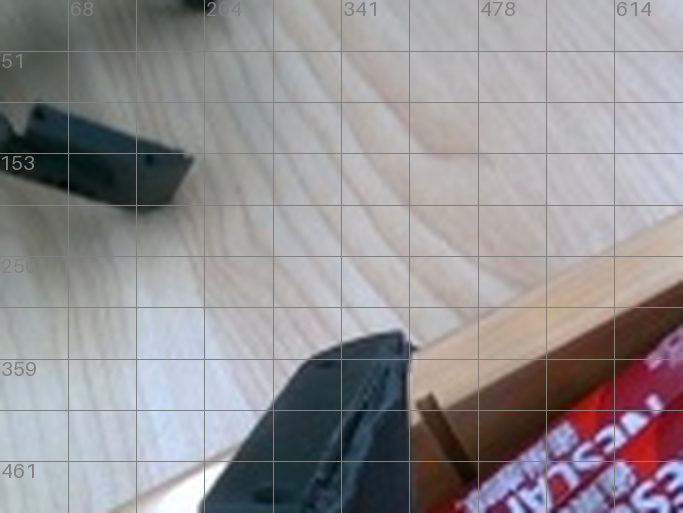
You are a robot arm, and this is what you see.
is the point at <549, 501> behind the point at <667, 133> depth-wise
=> No
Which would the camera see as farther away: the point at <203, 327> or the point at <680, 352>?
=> The point at <203, 327>, I'd say.
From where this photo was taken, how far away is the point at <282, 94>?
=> The point at <282, 94> sits about 11.8 inches away.
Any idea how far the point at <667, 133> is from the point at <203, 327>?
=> I'd say 5.3 inches.
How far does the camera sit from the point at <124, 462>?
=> About 9.8 inches.
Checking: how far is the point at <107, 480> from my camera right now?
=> Around 9.7 inches.
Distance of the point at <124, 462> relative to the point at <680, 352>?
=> approx 6.0 inches
